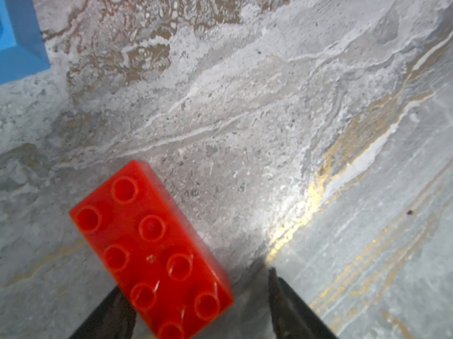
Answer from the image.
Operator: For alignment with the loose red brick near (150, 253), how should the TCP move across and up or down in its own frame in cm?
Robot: left by 1.9, up by 2.9
